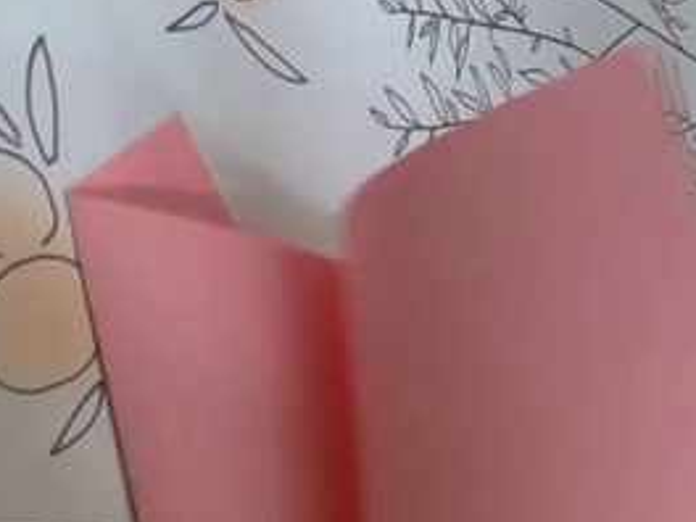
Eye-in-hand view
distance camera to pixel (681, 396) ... 3.2 in
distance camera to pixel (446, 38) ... 5.1 in
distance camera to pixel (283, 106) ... 4.2 in
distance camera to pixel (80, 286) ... 3.4 in
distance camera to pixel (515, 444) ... 3.3 in
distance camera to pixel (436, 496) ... 3.4 in
